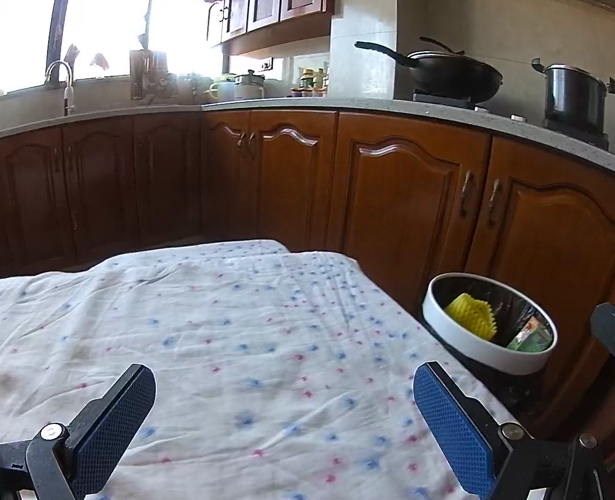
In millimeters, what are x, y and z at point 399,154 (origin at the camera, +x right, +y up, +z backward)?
(237, 245, -763)

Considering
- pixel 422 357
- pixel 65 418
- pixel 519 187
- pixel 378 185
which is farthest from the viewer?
pixel 378 185

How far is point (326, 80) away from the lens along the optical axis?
145.7cm

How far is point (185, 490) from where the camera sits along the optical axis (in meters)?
0.150

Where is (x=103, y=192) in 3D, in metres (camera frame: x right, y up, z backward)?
(-0.942, 0.288, -1.239)

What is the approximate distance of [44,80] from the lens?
46.46 inches

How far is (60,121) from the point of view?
97.8 centimetres

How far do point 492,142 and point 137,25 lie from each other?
2161 mm

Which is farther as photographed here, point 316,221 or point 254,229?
point 254,229

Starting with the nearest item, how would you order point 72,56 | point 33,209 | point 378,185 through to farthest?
point 378,185 → point 33,209 → point 72,56

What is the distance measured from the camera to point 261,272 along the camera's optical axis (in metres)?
0.442

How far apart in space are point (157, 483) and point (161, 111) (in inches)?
60.92

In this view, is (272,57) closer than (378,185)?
No

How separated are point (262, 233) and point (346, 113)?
2.031ft

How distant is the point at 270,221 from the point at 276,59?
1248mm

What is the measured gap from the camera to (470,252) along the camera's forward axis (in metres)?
0.679

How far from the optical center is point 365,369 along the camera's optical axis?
0.282 metres

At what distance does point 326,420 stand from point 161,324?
206 mm

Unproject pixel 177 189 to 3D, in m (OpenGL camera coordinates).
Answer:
(-0.659, 0.320, -1.508)

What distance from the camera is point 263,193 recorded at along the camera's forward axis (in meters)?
1.213

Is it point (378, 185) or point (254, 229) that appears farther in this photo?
point (254, 229)

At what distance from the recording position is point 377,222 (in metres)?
0.864

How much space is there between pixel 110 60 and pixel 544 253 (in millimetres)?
2228
